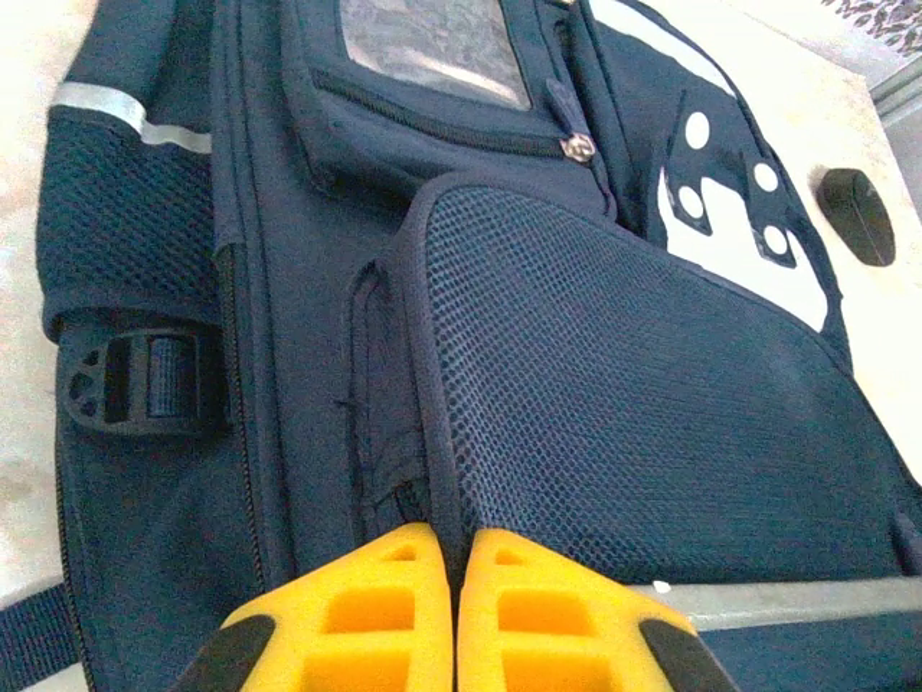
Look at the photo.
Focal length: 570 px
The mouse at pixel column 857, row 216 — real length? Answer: 10.0 centimeters.
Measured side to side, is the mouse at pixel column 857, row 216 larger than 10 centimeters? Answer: No.
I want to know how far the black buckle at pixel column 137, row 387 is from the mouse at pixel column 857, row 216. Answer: 55.2 centimeters.
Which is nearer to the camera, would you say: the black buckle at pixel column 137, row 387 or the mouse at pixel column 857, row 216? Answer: The black buckle.
